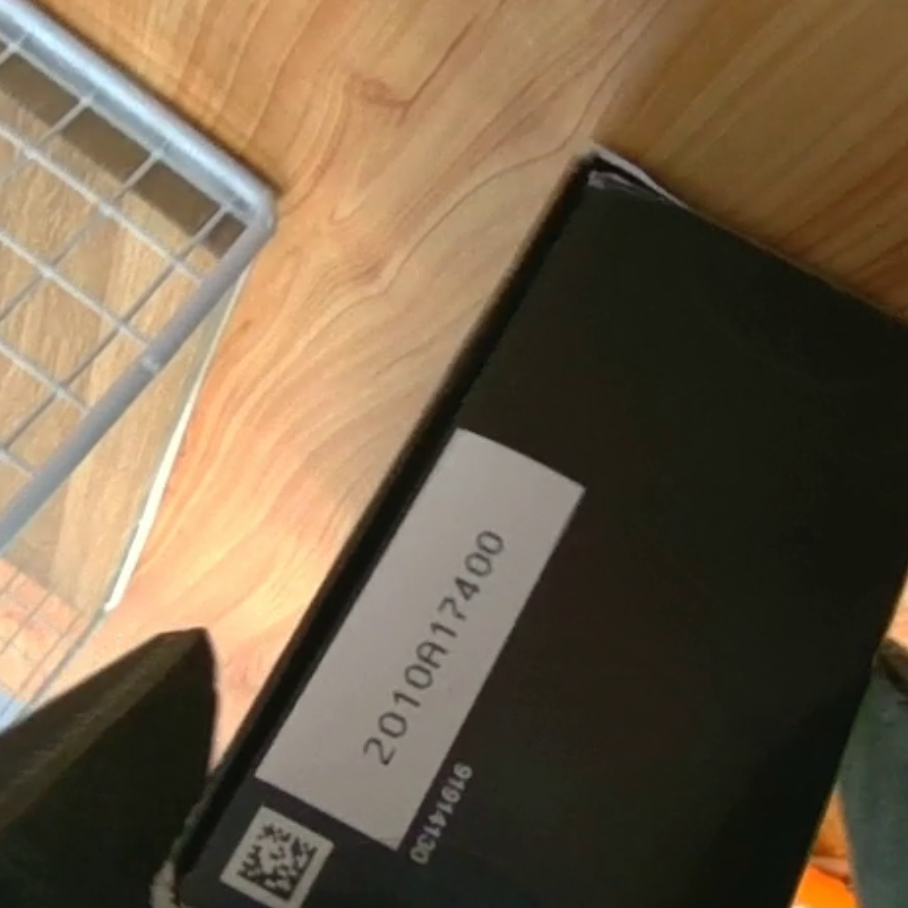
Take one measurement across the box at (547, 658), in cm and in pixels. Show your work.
True span ≈ 5.2 cm
Edges: (346, 546), (820, 810)
Span in pixels = √((820 − 346)² + (810 − 546)²) = 543 px
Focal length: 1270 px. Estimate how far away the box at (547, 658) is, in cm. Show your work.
Depth = focal length × true span ÷ span in pixels = 1270 × 5.2 ÷ 543 = 12.2 cm
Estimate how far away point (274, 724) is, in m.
0.117
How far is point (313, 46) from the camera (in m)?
0.165
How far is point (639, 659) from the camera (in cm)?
12.4
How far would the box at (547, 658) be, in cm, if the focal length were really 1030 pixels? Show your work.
Depth = focal length × true span ÷ span in pixels = 1030 × 5.2 ÷ 543 = 9.9 cm
